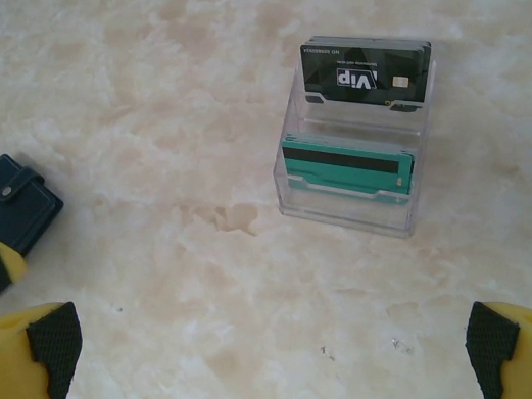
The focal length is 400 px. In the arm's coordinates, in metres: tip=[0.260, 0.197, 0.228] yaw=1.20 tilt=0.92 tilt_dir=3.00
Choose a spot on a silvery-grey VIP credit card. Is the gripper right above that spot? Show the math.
Silvery-grey VIP credit card: pixel (375, 71)
Going straight down, the gripper lands at: (361, 344)
Offset right in the picture ~ 0.034 m
Offset up in the picture ~ 0.181 m
Picture right, in the arm's axes = (cos(yaw), sin(yaw)) = (cos(1.20), sin(1.20)) = (0.362, 0.932)
Picture up, in the arm's axes = (-sin(yaw), cos(yaw)) = (-0.932, 0.362)
Move = offset right * picture right + offset up * picture up = 0.034 * (0.362, 0.932) + 0.181 * (-0.932, 0.362) = (-0.156, 0.097) m
New position = tip + move = (0.260, 0.197) + (-0.156, 0.097) = (0.104, 0.294) m
Length of the move = sqrt((-0.156)**2 + 0.097**2) = 0.184 m
Lined up (within 0.02 m)? 0.184 >= 0.02, so no
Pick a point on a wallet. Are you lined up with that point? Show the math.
Wallet: pixel (9, 206)
Going straight down, the gripper lands at: (361, 344)
Offset right in the picture ~ -0.332 m
Offset up in the picture ~ 0.130 m
Picture right, in the arm's axes = (cos(yaw), sin(yaw)) = (cos(1.20), sin(1.20)) = (0.362, 0.932)
Picture up, in the arm's axes = (-sin(yaw), cos(yaw)) = (-0.932, 0.362)
Move = offset right * picture right + offset up * picture up = -0.332 * (0.362, 0.932) + 0.130 * (-0.932, 0.362) = (-0.241, -0.262) m
New position = tip + move = (0.260, 0.197) + (-0.241, -0.262) = (0.019, -0.065) m
Length of the move = sqrt((-0.241)**2 + (-0.262)**2) = 0.356 m
Lined up (within 0.02 m)? 0.356 >= 0.02, so no
